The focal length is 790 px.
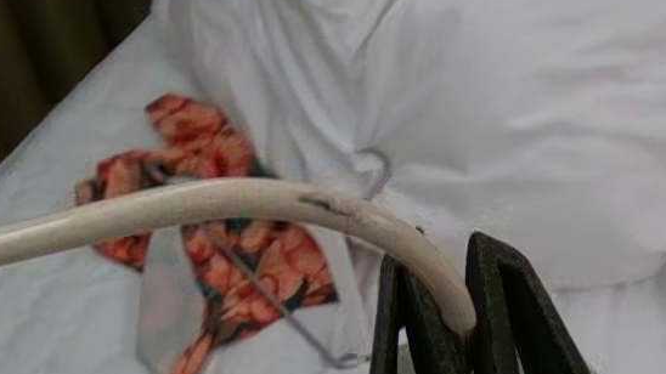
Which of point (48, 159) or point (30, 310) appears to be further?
point (48, 159)

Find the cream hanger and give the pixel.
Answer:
(165,209)

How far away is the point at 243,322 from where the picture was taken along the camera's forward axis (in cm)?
97.7

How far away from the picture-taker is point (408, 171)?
986 millimetres

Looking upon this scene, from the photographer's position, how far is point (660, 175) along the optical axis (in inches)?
35.69

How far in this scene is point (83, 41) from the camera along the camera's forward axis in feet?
6.93

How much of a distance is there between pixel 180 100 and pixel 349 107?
344 mm

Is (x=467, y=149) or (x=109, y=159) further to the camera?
(x=109, y=159)

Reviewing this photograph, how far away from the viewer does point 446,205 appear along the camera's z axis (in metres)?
0.96

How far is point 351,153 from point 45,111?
130.9 centimetres

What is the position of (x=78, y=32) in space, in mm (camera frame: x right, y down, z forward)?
(-638, -384, 2090)

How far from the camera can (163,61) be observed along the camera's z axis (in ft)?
4.49

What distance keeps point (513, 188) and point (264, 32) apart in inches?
16.67

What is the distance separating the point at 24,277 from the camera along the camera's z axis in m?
1.04

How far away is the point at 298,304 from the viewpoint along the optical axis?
1.01 metres

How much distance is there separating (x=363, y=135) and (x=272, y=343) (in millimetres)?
288

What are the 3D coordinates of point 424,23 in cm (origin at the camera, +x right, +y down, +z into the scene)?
(11.1, -19.2, 94.9)

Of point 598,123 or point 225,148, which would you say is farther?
point 225,148
